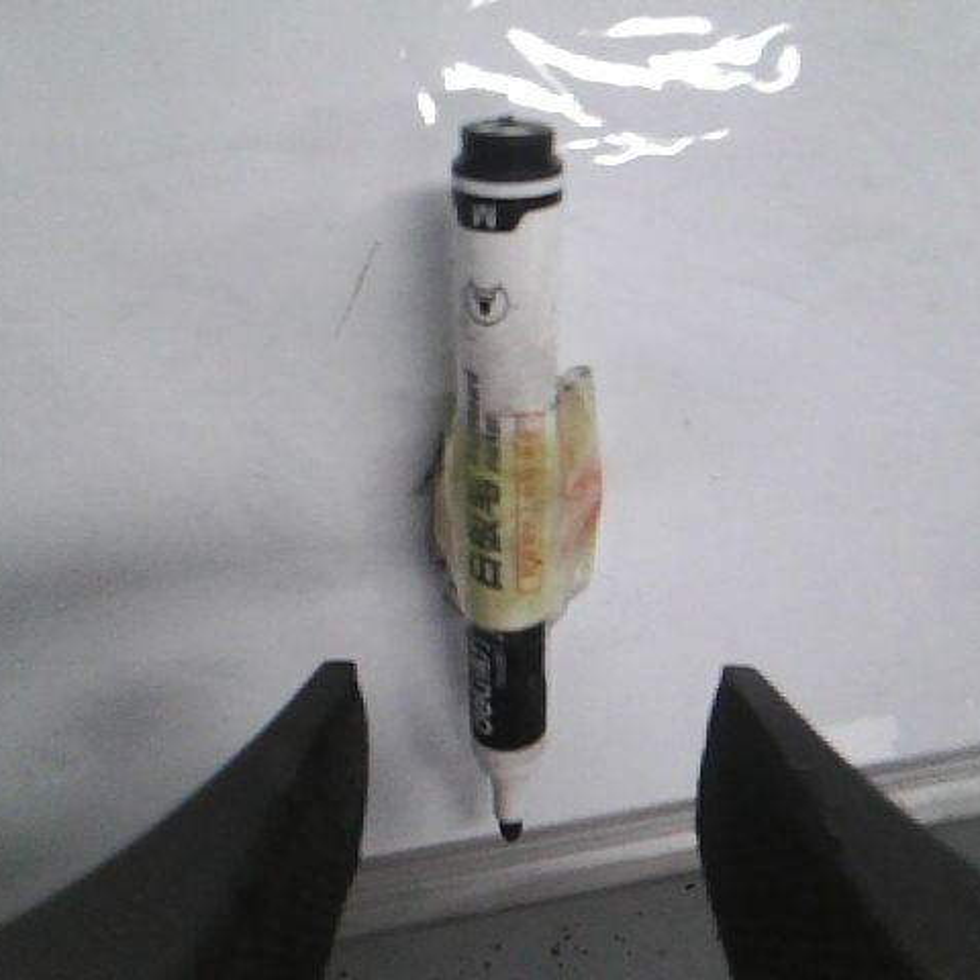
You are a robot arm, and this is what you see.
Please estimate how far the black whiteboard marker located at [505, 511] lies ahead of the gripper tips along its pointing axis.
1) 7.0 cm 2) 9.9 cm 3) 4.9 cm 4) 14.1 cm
3
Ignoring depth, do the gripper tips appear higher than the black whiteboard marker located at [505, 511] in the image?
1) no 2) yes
1
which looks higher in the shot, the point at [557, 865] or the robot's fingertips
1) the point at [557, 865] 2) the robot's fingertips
2
